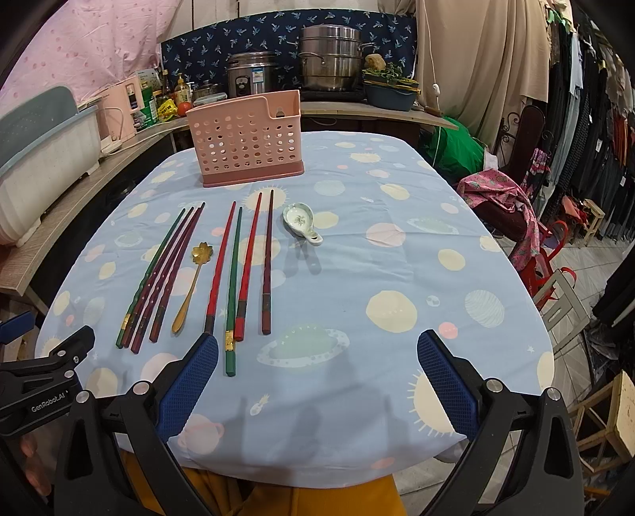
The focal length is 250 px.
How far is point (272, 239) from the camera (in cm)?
28.6
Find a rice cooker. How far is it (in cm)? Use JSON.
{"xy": [252, 76], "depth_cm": 81.0}
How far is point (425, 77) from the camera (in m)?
0.916
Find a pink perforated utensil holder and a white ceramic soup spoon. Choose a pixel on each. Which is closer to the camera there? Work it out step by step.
Pink perforated utensil holder: pixel (245, 139), depth ≈ 34.2 cm
White ceramic soup spoon: pixel (303, 222), depth ≈ 30.4 cm
Compare the depths: 30.4 < 34.2
Answer: white ceramic soup spoon
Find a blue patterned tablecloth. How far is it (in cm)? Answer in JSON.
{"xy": [376, 258], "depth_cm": 26.1}
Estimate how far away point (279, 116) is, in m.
0.373
